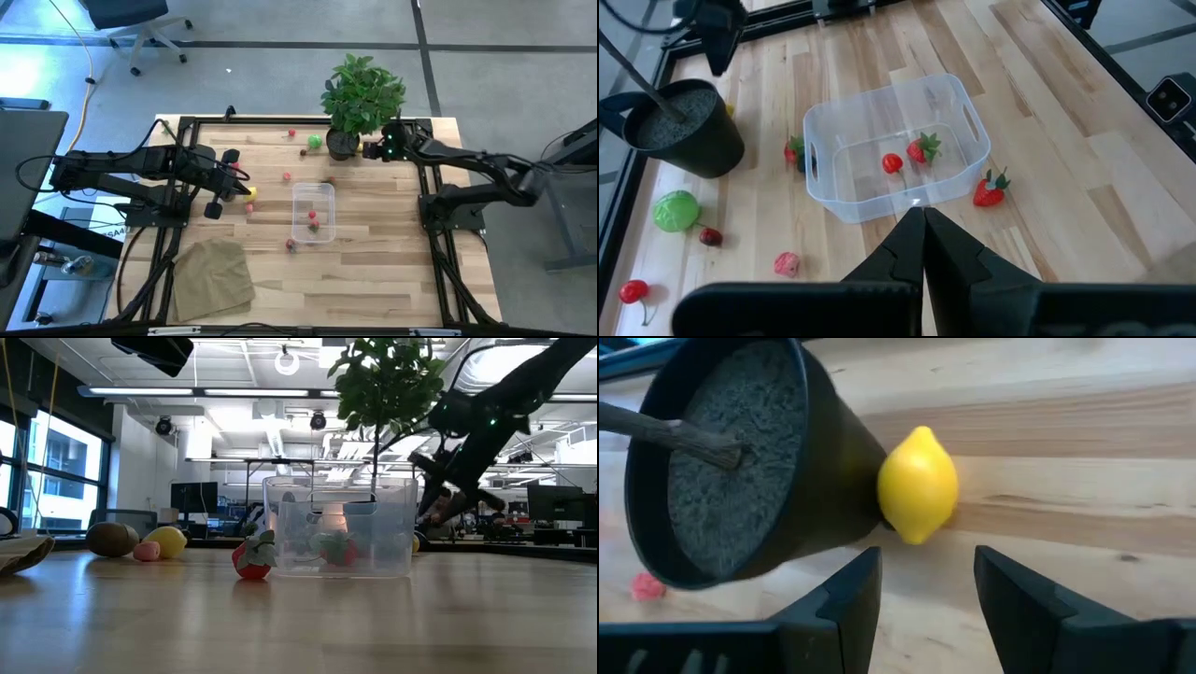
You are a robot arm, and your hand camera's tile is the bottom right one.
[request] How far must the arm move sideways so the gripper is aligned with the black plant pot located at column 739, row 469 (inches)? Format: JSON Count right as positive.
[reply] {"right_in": -3.4}
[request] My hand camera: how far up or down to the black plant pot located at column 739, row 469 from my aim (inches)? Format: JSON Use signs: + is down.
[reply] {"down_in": -0.9}
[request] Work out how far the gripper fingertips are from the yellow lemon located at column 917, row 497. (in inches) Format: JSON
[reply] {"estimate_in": 1.9}
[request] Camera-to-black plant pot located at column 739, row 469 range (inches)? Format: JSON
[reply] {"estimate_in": 5.5}
